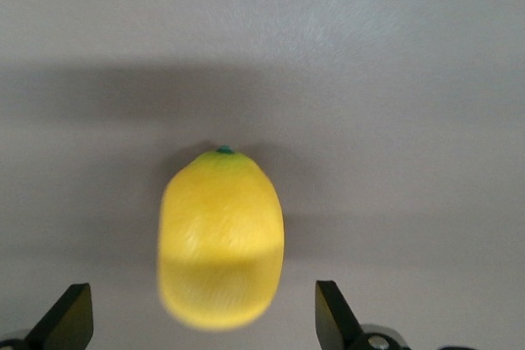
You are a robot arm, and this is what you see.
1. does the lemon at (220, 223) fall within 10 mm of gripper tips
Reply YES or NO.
NO
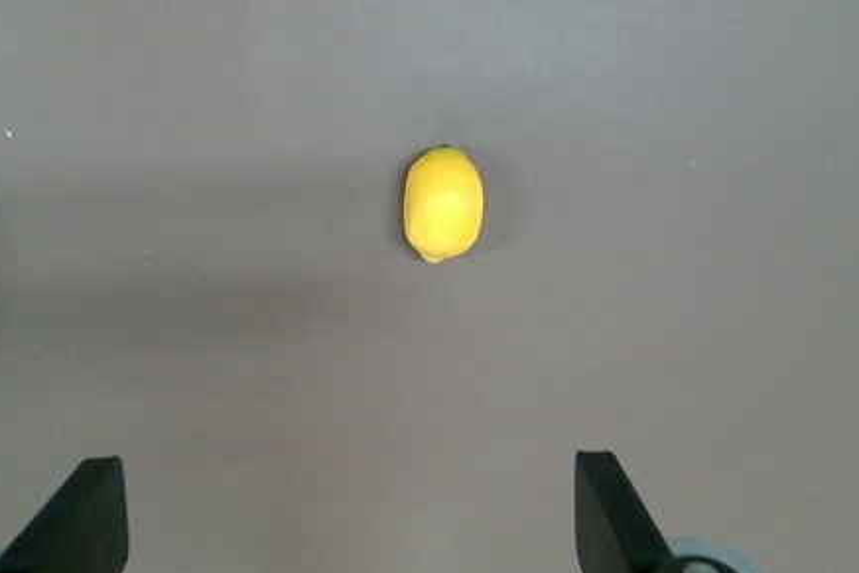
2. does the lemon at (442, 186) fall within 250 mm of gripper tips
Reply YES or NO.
NO
